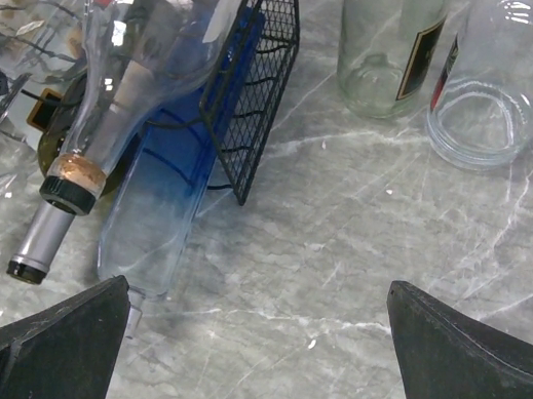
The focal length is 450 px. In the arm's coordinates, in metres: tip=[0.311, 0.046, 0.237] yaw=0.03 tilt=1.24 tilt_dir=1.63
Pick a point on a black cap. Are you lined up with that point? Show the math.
Black cap: pixel (64, 194)
Spot straight below the gripper: (291, 359)
Error right in the image ≈ -0.114 m
Error up in the image ≈ 0.069 m
Image right, in the arm's axes = (cos(yaw), sin(yaw)) = (cos(0.03), sin(0.03)) = (1.000, 0.030)
Image up, in the arm's axes = (-sin(yaw), cos(yaw)) = (-0.030, 1.000)
Move = error right × image right + error up × image up = -0.114 × (1.000, 0.030) + 0.069 × (-0.030, 1.000) = (-0.116, 0.066) m
Target = tip + move = (0.311, 0.046) + (-0.116, 0.066) = (0.195, 0.112) m
Distance to move = √((-0.116)² + 0.066²) = 0.133 m
Lined up (within 0.02 m)? 0.133 ≥ 0.02, so no
